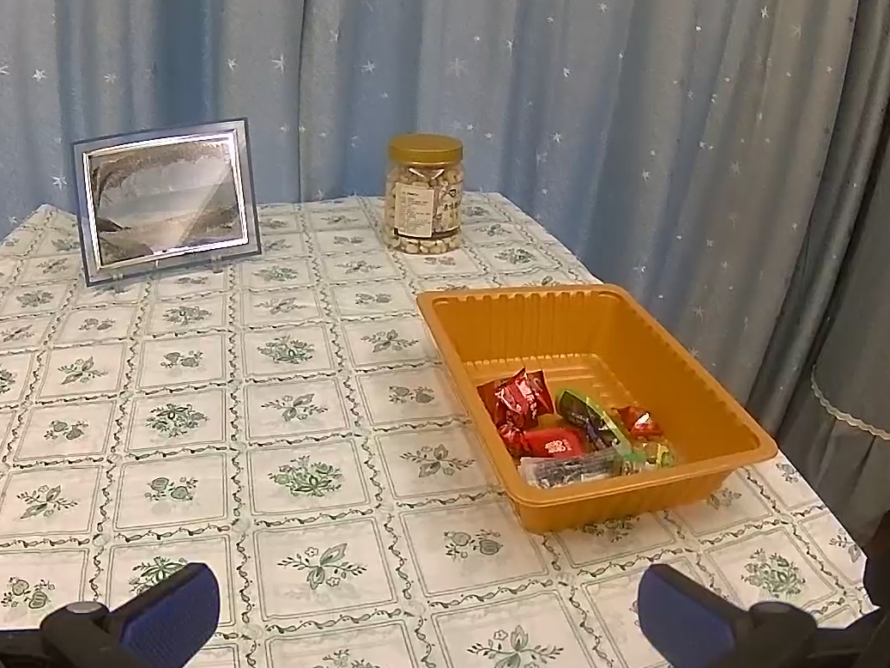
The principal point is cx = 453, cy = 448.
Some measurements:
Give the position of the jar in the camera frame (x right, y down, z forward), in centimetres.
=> [-0.4, -28.4, 74.1]
